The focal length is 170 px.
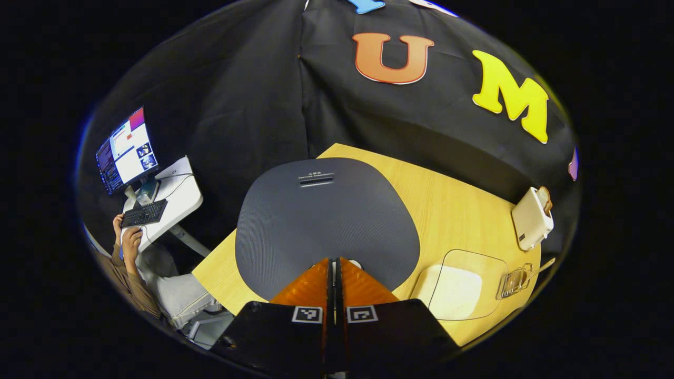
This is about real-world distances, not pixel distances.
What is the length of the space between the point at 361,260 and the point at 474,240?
1.286 ft

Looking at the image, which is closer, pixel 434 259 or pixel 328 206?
pixel 328 206

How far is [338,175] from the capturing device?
0.225 metres

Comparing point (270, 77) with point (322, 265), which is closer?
point (322, 265)

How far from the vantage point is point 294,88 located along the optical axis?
1.956ft

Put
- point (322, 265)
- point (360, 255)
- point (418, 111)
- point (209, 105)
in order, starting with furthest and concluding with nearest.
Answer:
point (209, 105) → point (418, 111) → point (360, 255) → point (322, 265)

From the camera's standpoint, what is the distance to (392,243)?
16.3 centimetres

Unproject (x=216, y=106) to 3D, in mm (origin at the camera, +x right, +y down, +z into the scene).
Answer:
(-547, -443, 520)

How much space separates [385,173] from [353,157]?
153 mm

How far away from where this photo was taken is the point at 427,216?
15.67 inches

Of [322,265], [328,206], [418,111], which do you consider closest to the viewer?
[322,265]

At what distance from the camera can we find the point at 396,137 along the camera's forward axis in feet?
1.844

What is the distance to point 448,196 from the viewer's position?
45.1 centimetres

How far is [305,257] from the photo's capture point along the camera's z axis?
0.150 metres

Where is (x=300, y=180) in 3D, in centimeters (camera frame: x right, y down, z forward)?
(-4.7, -1.6, 21.7)

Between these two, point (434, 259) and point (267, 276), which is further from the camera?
point (434, 259)

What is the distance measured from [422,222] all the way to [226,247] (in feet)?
1.526

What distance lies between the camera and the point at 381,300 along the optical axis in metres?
0.075

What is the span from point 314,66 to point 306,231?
0.728 meters

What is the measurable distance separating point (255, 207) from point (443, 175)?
0.623 meters

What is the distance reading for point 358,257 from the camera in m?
0.152

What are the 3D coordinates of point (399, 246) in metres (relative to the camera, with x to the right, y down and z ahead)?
(0.068, 0.066, 0.161)
